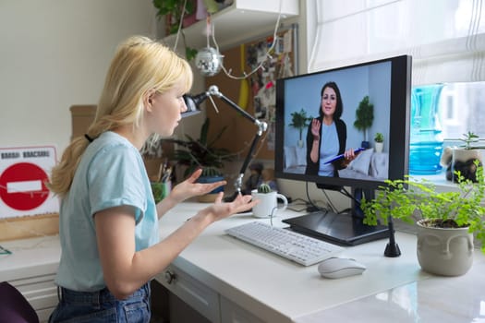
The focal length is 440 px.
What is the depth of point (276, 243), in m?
1.106
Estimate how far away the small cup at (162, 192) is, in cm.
182.4
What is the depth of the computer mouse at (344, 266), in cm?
90.3
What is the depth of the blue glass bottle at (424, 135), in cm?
139.0
